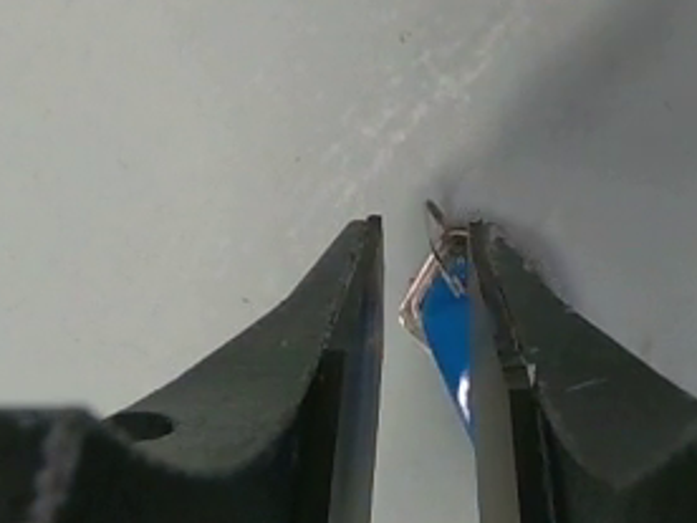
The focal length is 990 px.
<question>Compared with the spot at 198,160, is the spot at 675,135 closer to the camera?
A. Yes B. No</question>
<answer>A. Yes</answer>
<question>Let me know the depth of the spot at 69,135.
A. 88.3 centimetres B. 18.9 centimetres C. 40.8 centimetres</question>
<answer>B. 18.9 centimetres</answer>
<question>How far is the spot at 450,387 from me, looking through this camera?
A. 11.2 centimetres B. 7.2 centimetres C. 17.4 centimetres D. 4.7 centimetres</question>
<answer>C. 17.4 centimetres</answer>
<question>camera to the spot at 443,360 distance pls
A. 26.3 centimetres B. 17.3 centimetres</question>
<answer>B. 17.3 centimetres</answer>
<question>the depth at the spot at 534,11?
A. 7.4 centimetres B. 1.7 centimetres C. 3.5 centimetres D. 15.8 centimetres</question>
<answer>D. 15.8 centimetres</answer>
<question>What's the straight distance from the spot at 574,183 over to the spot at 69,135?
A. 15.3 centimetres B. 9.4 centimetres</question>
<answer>B. 9.4 centimetres</answer>
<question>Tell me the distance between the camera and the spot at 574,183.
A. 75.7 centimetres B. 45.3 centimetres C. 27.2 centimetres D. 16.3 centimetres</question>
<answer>D. 16.3 centimetres</answer>
